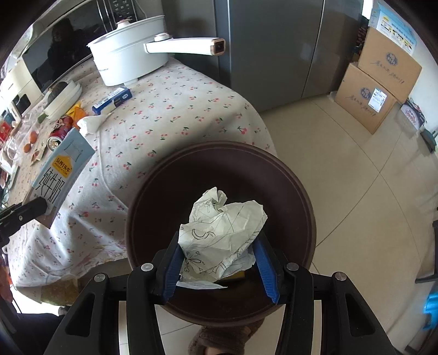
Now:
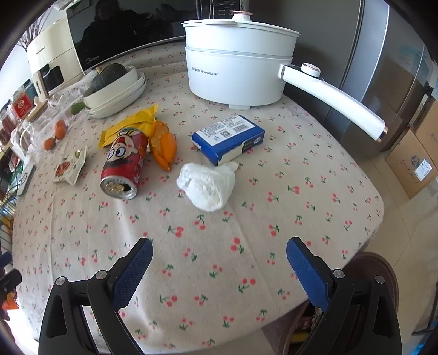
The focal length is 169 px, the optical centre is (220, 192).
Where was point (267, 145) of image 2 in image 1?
[134, 97]
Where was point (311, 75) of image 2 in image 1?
[161, 40]
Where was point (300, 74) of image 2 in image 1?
[155, 43]
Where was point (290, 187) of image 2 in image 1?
[136, 112]
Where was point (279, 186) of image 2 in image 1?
[129, 114]
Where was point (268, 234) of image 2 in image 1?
[111, 139]
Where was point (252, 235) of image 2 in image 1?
[103, 142]
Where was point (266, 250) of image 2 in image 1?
[107, 146]
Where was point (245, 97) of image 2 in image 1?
[129, 74]
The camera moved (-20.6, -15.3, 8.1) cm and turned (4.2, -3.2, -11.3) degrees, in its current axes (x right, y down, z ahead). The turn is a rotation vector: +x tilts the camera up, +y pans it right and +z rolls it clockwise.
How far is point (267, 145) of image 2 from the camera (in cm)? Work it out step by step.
Match in image 1: (134, 97)
Lens distortion: too large to triangulate
Estimated depth ~ 24.8 cm
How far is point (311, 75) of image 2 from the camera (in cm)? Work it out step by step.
Match in image 1: (161, 40)
Lens distortion: too large to triangulate
Estimated depth ~ 20.1 cm
